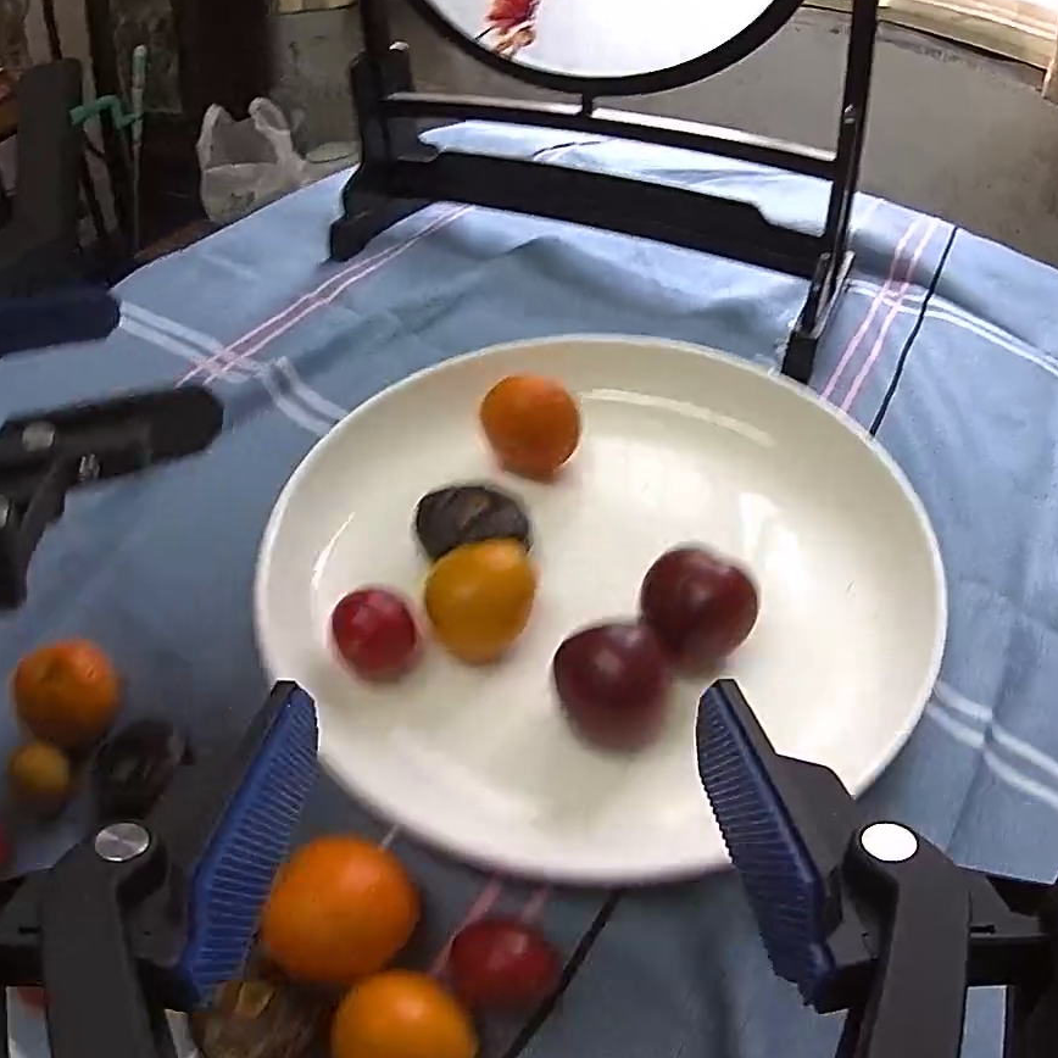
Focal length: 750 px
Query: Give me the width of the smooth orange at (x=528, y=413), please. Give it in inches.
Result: About 1.7 inches, judging by the image.
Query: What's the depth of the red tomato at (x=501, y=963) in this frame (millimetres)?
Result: Roughly 169 millimetres from the viewpoint.
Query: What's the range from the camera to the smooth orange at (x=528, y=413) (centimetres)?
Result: It's about 30.7 centimetres away.
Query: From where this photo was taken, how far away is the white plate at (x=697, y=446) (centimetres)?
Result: The camera is 33.2 centimetres from the white plate at (x=697, y=446).
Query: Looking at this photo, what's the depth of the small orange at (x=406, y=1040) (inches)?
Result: About 5.9 inches.
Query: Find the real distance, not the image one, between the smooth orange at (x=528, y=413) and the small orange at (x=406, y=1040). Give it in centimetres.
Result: 23.3 centimetres or so.
